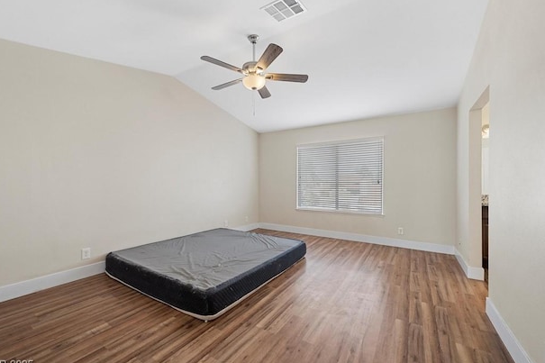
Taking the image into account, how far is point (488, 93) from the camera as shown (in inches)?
93.5

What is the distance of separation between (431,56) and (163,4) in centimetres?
308

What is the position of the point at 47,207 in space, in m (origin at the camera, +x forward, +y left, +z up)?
(2.78, 2.67, -0.31)

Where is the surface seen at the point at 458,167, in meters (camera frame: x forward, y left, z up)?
(3.83, -2.99, 0.23)

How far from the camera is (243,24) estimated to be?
2627 mm

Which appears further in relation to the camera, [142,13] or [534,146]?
[142,13]

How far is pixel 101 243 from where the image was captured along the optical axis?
10.6 feet

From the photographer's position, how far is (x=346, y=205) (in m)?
5.11

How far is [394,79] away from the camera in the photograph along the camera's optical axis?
346 cm

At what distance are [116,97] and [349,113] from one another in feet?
12.8

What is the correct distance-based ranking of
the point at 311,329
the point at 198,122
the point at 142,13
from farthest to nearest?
the point at 198,122 → the point at 142,13 → the point at 311,329

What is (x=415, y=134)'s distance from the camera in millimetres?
4344

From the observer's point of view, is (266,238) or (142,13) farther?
(266,238)

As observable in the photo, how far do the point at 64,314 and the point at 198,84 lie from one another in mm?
3681

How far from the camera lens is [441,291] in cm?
266

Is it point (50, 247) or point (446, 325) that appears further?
point (50, 247)

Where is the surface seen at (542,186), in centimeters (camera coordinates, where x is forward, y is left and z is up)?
(134, -152, -3)

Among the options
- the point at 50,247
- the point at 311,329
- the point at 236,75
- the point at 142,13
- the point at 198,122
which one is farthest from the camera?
the point at 198,122

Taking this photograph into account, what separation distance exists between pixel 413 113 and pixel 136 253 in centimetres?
512

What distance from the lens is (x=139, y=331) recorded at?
1.98m

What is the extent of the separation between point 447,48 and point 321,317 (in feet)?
10.8

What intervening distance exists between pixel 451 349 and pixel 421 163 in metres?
3.28

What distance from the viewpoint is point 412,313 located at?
2233 millimetres
